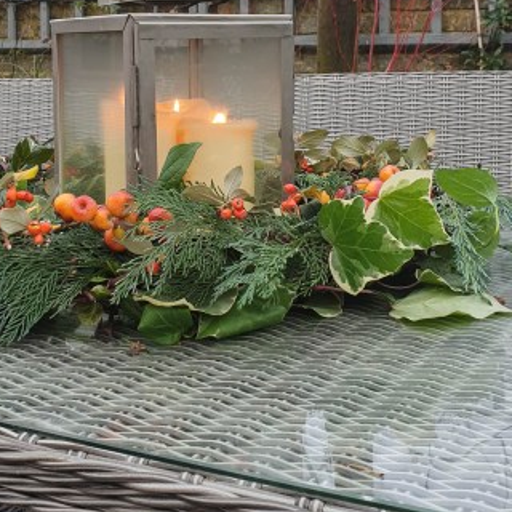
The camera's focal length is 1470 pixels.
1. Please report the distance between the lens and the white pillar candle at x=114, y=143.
The camera is 1.51m from the white pillar candle at x=114, y=143.
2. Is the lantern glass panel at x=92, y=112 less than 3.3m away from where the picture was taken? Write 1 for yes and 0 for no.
1
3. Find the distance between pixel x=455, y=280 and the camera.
The camera is 1.42m from pixel x=455, y=280.
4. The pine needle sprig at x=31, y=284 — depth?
1.35m.
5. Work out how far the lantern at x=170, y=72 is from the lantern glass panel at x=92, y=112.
Straight line: 0.12m.
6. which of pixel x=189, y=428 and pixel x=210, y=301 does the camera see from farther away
pixel x=210, y=301
